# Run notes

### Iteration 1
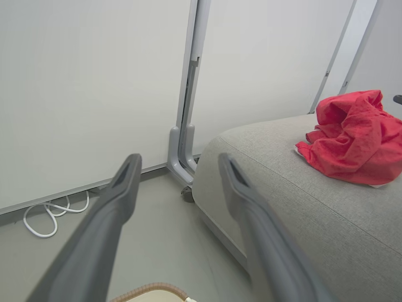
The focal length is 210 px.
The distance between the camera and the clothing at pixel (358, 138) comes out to 35.1 centimetres.
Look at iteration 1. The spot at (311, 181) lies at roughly 39.9 centimetres from the camera.

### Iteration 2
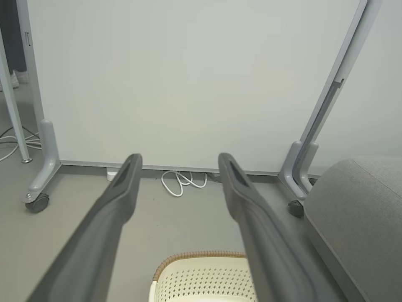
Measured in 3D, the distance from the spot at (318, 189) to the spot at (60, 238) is 78.3 centimetres.
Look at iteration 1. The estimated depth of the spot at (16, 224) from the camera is 58.1 centimetres.
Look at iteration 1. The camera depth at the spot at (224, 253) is 63.0 centimetres.
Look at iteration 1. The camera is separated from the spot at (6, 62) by 39.8 centimetres.
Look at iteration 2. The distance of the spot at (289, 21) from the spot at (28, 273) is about 99.6 centimetres.
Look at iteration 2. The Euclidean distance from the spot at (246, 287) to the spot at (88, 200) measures 56.5 centimetres.
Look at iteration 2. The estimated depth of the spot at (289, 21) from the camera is 61.5 centimetres.
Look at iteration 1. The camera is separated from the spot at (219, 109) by 91.6 centimetres.
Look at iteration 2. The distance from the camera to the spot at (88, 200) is 70.3 centimetres.
